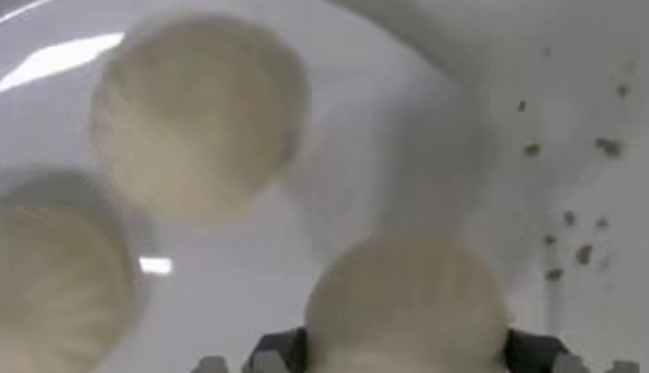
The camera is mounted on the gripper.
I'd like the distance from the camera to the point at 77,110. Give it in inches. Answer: 11.8 in
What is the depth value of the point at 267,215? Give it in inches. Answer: 12.5 in
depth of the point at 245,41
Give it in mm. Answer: 292 mm
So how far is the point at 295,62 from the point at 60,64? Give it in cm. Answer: 10.8 cm
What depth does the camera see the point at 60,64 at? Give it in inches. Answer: 11.5 in
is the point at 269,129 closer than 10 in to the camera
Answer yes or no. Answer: no
